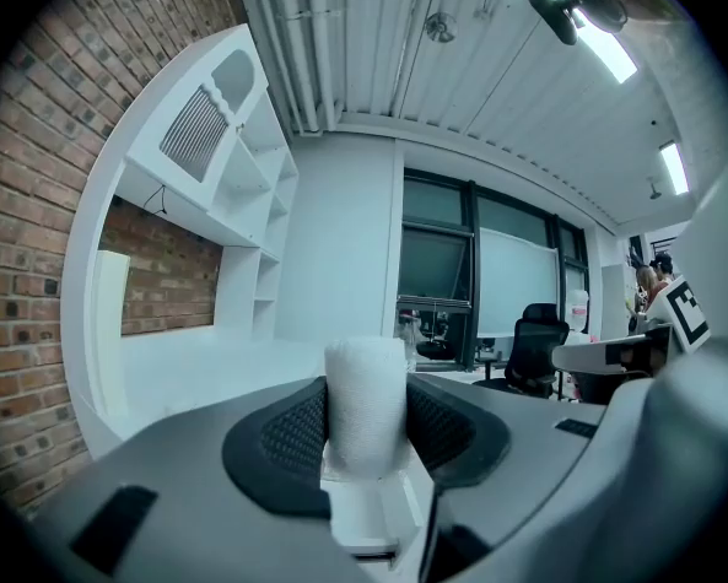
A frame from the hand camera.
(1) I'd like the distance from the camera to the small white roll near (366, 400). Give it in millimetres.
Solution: 78
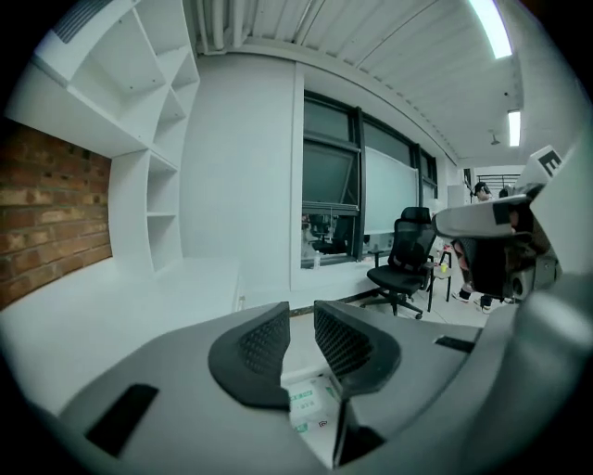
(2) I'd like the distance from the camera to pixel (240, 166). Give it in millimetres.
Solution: 918
